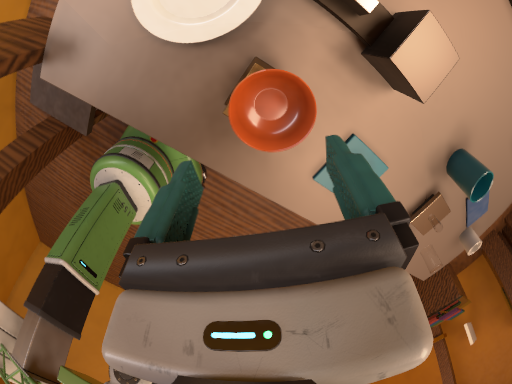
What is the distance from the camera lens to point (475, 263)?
233.5cm

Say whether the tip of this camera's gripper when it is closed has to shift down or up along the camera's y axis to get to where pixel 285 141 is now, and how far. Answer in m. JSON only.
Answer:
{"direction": "up", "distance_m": 0.049}

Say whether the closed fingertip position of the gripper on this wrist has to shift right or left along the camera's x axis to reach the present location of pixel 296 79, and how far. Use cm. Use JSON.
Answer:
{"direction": "right", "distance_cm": 4.5}

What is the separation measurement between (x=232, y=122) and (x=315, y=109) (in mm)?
105

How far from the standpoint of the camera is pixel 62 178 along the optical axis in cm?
137.9

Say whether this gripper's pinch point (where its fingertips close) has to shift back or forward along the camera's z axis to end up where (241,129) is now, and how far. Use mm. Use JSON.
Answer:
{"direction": "forward", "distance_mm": 127}

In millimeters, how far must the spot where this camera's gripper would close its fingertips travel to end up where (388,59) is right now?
253

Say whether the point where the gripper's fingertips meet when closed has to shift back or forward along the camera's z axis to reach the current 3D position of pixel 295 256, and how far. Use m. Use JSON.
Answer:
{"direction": "back", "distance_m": 0.093}

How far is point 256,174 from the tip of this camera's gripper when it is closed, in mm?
304

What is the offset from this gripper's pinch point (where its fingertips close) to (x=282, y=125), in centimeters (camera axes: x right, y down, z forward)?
(3.5, -7.5, 14.6)

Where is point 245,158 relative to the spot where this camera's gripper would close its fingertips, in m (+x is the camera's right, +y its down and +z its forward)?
(-0.024, -0.048, 0.280)

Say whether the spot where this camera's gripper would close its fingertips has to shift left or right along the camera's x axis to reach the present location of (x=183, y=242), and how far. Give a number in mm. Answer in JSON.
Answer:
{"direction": "left", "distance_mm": 29}

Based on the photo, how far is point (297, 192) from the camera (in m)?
0.484

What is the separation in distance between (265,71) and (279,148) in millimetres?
104

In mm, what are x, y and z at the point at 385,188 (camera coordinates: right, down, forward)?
(58, -2, 85)

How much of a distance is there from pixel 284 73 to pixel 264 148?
0.336 ft

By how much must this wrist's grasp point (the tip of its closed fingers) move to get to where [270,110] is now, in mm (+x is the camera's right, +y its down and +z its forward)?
(18, -95, 138)

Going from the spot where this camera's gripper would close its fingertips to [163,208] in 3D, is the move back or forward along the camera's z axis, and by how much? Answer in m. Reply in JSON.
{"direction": "back", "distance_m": 0.043}

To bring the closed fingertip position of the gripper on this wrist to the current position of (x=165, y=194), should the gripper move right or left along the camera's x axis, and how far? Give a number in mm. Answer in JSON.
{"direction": "left", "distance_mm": 55}

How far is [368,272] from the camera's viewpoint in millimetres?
51
